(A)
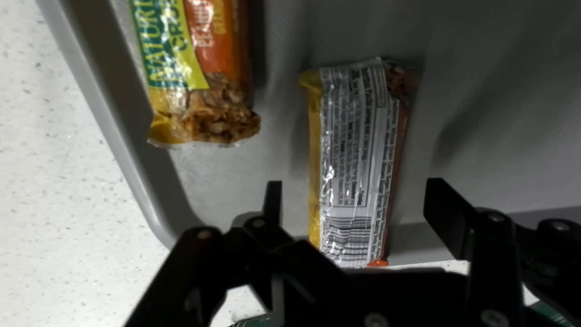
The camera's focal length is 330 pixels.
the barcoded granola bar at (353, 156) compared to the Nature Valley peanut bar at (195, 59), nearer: Nature Valley peanut bar
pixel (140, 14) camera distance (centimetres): 12
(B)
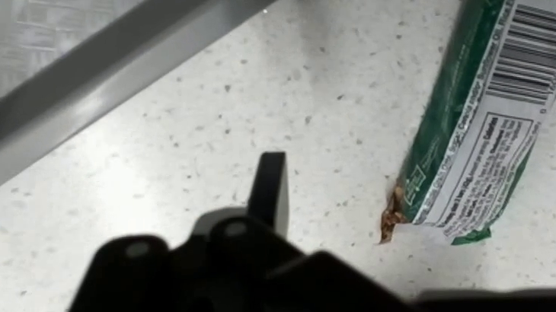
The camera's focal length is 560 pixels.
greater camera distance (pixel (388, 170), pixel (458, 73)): pixel (388, 170)
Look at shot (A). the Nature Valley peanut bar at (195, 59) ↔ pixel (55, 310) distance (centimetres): 25
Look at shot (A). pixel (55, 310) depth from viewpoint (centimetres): 26
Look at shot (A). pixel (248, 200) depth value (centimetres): 20
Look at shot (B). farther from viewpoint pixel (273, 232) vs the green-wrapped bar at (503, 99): green-wrapped bar at (503, 99)
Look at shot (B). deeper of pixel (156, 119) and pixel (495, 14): pixel (156, 119)
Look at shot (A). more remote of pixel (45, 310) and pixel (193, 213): pixel (45, 310)
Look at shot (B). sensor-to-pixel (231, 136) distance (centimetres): 21
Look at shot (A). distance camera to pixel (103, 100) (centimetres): 15
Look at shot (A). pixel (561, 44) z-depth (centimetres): 15
